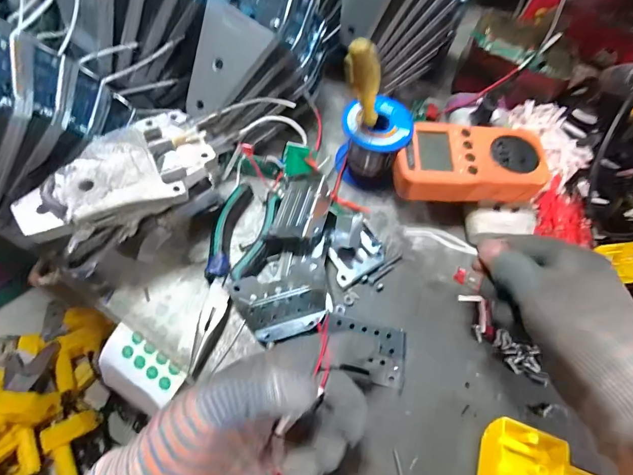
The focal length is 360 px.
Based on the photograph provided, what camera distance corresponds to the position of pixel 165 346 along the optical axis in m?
0.285

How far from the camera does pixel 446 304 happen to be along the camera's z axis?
313 millimetres

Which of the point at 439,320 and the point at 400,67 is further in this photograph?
the point at 400,67

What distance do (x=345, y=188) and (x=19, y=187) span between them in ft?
0.846

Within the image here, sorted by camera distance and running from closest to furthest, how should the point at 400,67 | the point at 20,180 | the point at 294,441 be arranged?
the point at 294,441 < the point at 20,180 < the point at 400,67

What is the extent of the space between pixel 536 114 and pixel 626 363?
0.972 ft

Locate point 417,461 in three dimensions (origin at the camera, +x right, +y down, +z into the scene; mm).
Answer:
(72, 159, 259)

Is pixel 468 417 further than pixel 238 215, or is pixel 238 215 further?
pixel 238 215

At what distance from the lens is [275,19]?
0.270m

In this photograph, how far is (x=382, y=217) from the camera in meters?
0.348

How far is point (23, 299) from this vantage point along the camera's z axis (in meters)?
1.010

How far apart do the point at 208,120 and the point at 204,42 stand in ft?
0.204

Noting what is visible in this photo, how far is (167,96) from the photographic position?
1.117 feet

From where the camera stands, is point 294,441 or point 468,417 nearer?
point 294,441

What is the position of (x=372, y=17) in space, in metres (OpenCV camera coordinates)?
(0.049, -0.193, 0.315)

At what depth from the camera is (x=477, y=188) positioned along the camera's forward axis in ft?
1.008

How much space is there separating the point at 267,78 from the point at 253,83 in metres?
0.014

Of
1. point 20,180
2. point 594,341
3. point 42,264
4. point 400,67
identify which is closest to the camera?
point 594,341

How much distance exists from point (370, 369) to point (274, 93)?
250 millimetres

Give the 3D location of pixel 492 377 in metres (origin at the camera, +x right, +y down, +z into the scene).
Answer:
(0.140, 0.111, 0.287)

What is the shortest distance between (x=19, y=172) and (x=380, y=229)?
280 millimetres

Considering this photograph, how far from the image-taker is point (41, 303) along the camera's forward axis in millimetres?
994

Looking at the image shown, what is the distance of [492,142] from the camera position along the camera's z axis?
31.5cm
